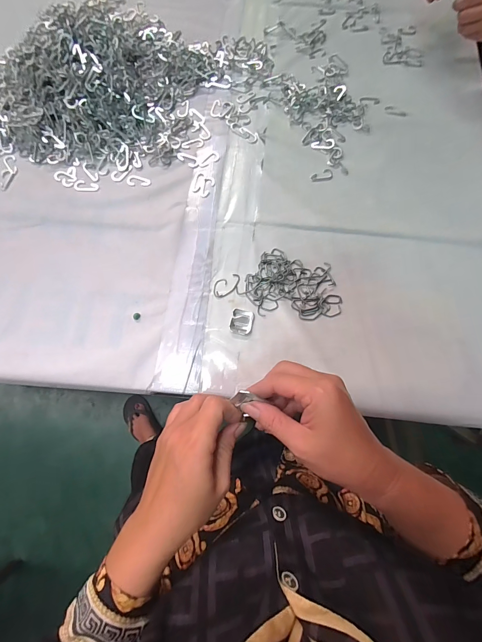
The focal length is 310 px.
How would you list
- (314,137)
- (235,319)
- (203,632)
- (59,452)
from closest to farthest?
(203,632)
(235,319)
(314,137)
(59,452)

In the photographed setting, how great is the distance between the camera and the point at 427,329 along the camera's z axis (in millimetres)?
439

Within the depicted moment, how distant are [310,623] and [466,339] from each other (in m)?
0.405

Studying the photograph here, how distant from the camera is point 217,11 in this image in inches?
24.26

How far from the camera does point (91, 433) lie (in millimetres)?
1155

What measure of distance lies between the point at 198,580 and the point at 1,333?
39.9cm

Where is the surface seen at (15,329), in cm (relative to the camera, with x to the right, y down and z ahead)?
(-31.4, 1.1, 43.3)

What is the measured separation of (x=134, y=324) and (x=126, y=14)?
630 millimetres

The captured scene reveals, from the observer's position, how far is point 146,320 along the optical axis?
43.1 centimetres

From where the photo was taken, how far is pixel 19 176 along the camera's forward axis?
0.497m

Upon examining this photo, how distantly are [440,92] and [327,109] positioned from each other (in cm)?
21.2

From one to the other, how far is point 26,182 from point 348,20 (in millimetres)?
674

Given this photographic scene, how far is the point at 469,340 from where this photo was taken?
43.8 centimetres

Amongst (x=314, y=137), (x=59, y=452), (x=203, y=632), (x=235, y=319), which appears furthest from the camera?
(x=59, y=452)

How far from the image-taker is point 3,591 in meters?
1.009

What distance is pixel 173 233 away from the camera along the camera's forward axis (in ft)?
1.540

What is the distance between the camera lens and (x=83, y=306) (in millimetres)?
439

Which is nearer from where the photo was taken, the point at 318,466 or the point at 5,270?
the point at 318,466

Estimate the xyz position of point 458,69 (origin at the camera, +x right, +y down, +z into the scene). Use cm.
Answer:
(39.8, -45.9, 56.8)

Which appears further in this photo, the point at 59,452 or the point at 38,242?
the point at 59,452

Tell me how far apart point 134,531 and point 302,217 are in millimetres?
445

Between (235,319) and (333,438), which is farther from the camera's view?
(235,319)

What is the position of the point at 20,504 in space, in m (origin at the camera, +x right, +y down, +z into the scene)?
(-0.763, 0.636, 1.079)
